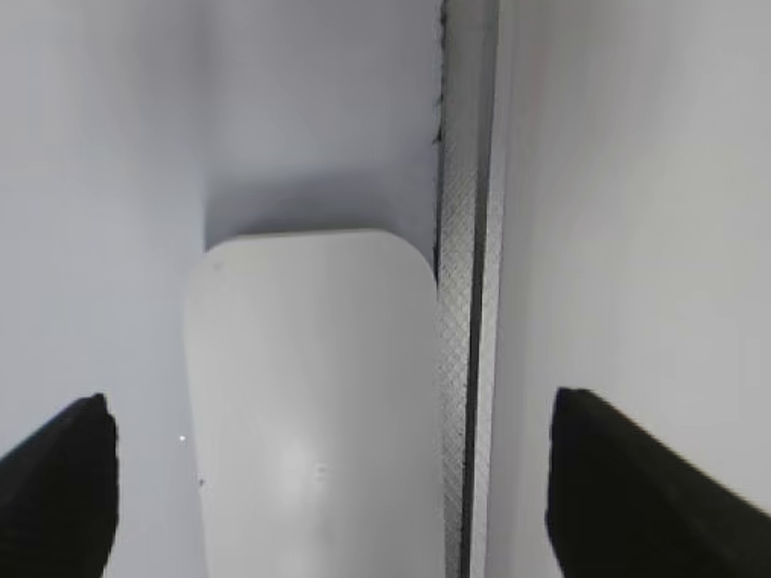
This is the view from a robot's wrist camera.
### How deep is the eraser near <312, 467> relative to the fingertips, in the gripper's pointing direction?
69 millimeters.

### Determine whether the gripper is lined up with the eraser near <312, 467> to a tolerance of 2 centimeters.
No.

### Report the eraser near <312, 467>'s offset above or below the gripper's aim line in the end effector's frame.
Down by 59 millimeters.

